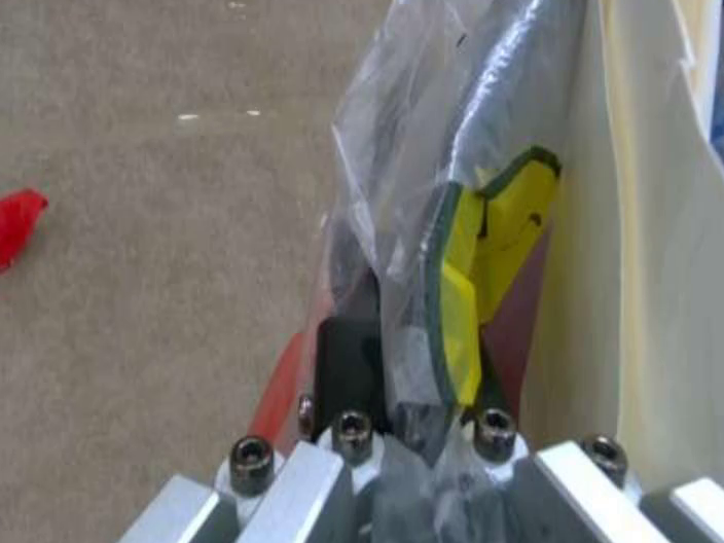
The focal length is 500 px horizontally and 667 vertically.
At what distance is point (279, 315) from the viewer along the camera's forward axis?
0.56m

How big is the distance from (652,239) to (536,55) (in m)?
0.05

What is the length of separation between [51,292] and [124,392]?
109 millimetres

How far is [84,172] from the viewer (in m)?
0.56

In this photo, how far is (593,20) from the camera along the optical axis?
0.14 m

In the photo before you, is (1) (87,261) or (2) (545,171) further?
(1) (87,261)

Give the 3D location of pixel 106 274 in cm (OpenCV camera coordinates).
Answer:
(-26.5, 0.2, 51.1)

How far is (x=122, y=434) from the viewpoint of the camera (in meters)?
0.45

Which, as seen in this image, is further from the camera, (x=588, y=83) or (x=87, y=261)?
(x=87, y=261)

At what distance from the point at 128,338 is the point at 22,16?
1.239ft

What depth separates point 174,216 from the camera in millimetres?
569

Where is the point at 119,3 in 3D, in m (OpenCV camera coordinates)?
(-0.337, -0.279, 0.698)

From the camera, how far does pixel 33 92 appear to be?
581 mm

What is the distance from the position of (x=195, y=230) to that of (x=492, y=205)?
49.1 centimetres

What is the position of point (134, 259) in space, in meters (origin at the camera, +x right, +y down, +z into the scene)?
(-0.244, -0.009, 0.528)

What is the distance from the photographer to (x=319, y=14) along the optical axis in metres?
0.84

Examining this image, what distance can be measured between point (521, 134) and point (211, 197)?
1.693 feet

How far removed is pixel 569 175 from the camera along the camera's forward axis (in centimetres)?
14.4

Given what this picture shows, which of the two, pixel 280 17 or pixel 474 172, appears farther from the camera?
pixel 280 17

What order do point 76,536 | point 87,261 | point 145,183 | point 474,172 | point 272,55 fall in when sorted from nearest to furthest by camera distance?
point 474,172, point 76,536, point 87,261, point 145,183, point 272,55

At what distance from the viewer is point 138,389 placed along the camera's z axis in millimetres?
469

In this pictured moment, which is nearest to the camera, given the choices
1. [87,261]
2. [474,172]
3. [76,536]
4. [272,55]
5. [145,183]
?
[474,172]

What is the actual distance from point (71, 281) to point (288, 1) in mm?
504
